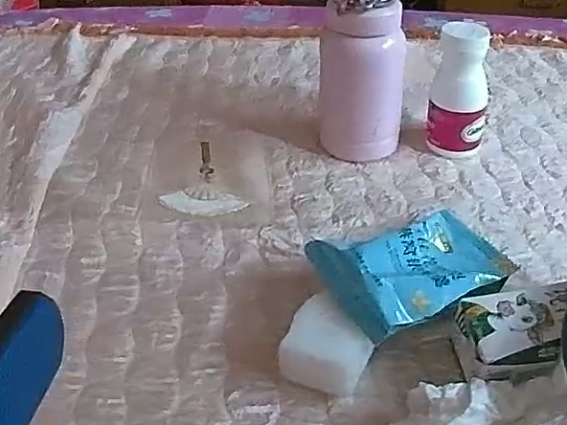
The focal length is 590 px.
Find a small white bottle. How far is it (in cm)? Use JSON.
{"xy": [459, 94], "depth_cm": 45.4}
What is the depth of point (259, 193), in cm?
44.1
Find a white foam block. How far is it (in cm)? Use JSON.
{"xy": [325, 344], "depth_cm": 28.2}
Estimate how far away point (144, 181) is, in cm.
45.4
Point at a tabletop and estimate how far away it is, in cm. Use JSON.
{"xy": [119, 161], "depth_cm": 47.8}
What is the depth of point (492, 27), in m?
0.74
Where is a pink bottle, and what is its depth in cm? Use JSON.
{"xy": [360, 55], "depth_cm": 42.9}
